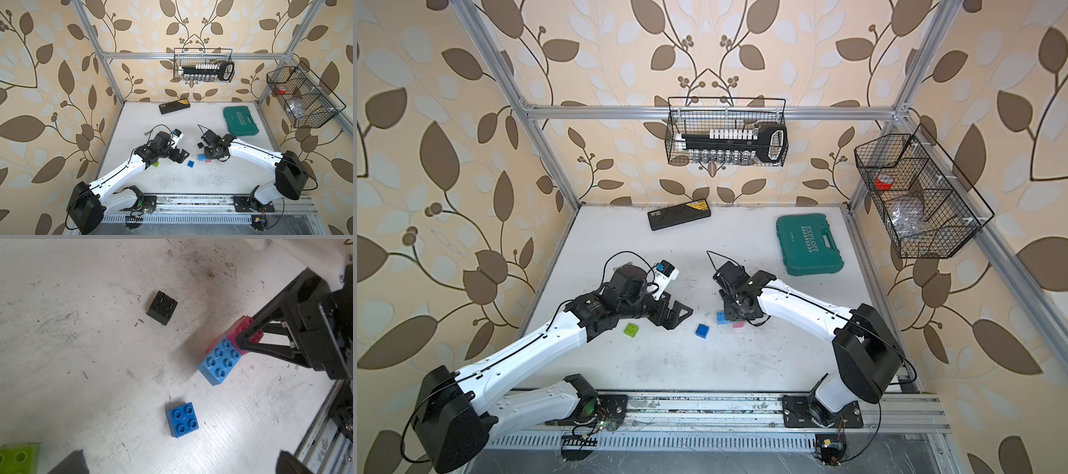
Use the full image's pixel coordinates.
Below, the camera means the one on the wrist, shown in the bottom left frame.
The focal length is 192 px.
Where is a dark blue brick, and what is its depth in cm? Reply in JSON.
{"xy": [182, 419], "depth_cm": 23.4}
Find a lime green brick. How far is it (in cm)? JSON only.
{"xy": [10, 466], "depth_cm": 16.7}
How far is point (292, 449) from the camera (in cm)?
29.8
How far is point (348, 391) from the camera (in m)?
0.360
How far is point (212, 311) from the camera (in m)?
0.314
